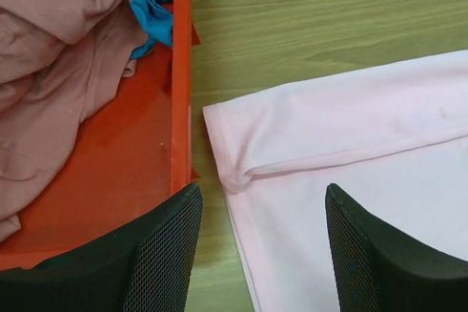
Q1. For someone behind the camera facing the same way, is the fabric at pixel [55, 35] on their left-hand side?
A1. yes

Q2. Would the fabric at pixel [55, 35] sit on the left once the photo is rotated through 180 degrees?
A2. no

Q3. To centre the cloth at pixel [453, 145] by trimming the frame, which side should I trim, right or left?
A3. left

